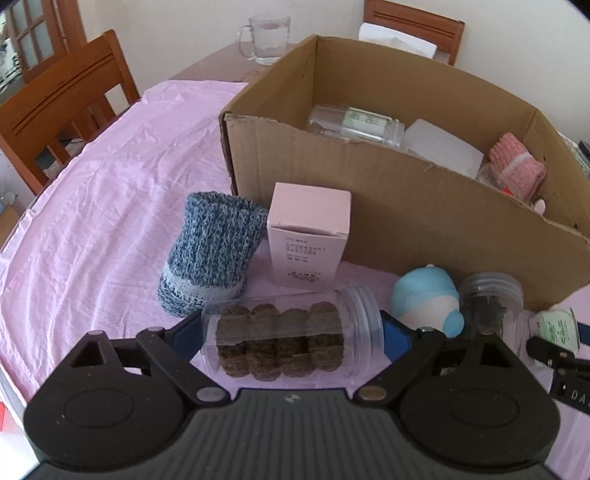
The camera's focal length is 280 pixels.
The surface at (208, 119): less than 21 centimetres from camera? Format: JSON

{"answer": false}

Can you tell how far the surface at (385, 233) is from the camera? In cm, please. Format: JSON

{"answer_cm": 15.4}

is the camera less than 37 centimetres away from the surface at (226, 296)
Format: JSON

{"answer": true}

Is the surface at (254, 119) less than 8 centimetres out from the lens? Format: JSON

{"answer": false}

